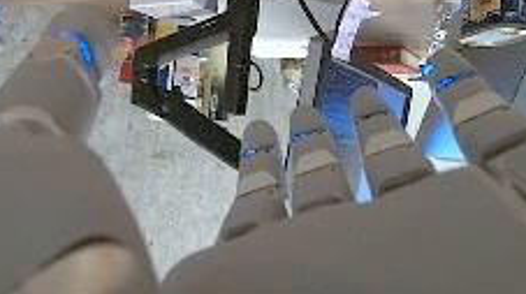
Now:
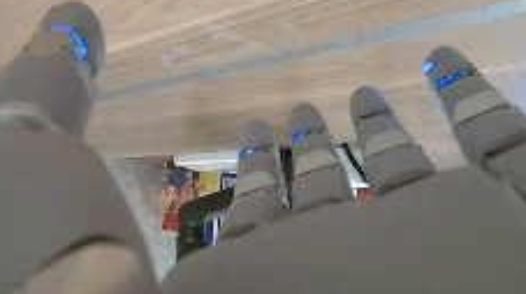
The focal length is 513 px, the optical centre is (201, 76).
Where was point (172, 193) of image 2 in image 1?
[128, 44]
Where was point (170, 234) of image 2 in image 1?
[127, 87]
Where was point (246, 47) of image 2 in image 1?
out of view
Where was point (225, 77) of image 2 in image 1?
out of view
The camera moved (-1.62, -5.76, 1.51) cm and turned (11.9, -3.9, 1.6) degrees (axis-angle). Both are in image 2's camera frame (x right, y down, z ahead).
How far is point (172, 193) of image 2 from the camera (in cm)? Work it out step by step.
Same point in image 1: (128, 44)
Lens distortion: small, but non-square pixels can throw off triangulation
Estimated depth ≈ 111.2 cm
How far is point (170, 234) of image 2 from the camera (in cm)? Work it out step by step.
Same point in image 1: (127, 87)
Lens distortion: small, but non-square pixels can throw off triangulation
Estimated depth ≈ 121.2 cm
